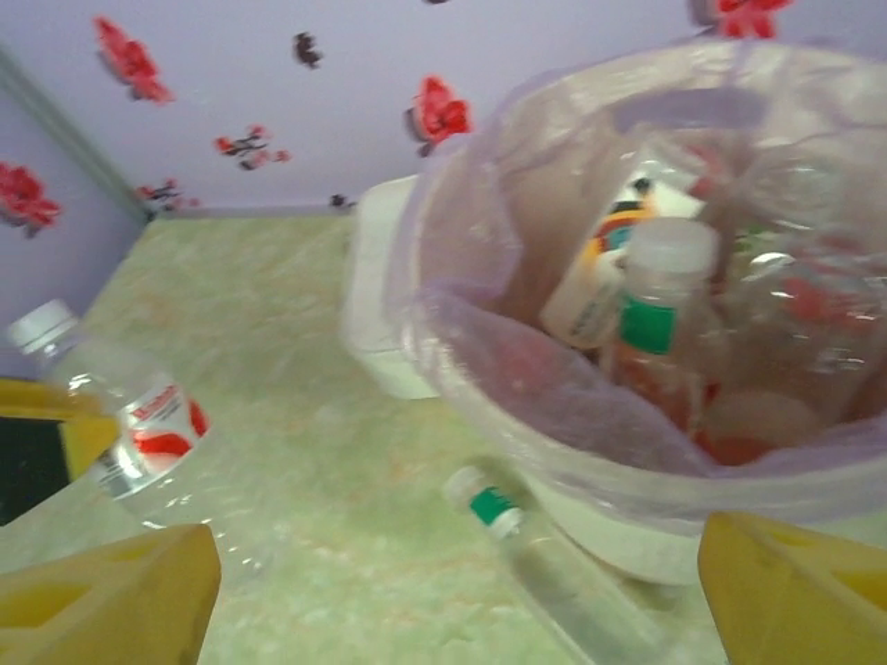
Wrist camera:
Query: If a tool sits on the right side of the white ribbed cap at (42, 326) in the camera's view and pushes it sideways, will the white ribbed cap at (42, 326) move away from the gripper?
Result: yes
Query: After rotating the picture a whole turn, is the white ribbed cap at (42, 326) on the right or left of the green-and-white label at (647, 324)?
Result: left
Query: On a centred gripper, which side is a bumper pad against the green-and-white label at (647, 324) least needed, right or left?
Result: left
